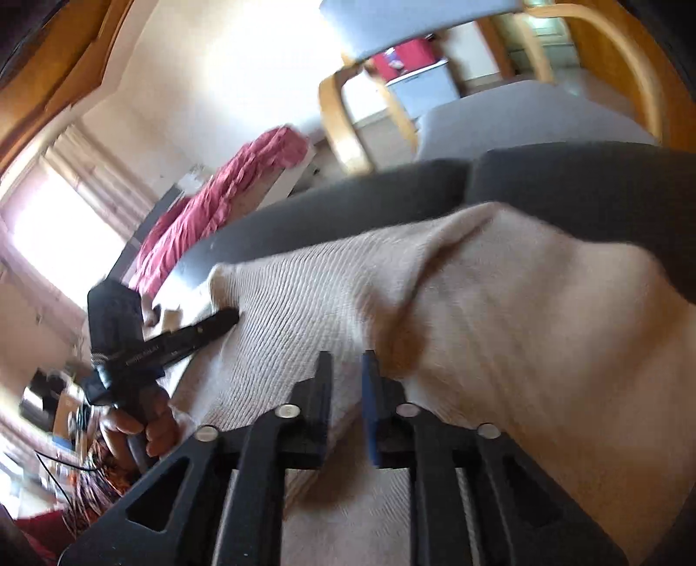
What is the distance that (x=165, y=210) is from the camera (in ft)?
9.008

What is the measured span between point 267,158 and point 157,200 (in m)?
2.293

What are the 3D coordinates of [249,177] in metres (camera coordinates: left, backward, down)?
(0.575, -1.474, -0.711)

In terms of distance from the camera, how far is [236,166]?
1490 millimetres

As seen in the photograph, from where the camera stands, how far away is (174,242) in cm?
117.8

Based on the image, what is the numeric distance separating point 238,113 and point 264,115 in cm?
35.1

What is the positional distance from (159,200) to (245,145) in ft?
5.779

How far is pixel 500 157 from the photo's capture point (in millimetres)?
185

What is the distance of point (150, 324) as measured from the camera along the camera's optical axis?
52.8 centimetres

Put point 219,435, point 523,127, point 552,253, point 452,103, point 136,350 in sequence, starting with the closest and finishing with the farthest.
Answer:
point 219,435 → point 552,253 → point 136,350 → point 523,127 → point 452,103

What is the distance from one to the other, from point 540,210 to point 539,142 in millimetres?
258

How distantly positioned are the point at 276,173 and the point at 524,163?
1.779 meters

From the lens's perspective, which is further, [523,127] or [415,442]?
[523,127]

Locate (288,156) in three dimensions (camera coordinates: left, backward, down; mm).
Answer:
(396, -1749, -993)

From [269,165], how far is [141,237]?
7.024ft

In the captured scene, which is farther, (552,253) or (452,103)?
(452,103)

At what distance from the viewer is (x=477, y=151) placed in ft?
1.098

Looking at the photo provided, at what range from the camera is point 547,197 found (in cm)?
13.9

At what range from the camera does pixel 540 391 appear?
0.302 feet

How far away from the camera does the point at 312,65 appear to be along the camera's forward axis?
5.786 ft

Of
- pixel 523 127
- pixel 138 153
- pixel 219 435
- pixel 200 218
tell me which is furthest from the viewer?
pixel 138 153

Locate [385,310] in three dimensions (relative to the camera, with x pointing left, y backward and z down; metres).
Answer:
(-0.023, -0.146, 0.010)

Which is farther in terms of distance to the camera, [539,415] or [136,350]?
[136,350]
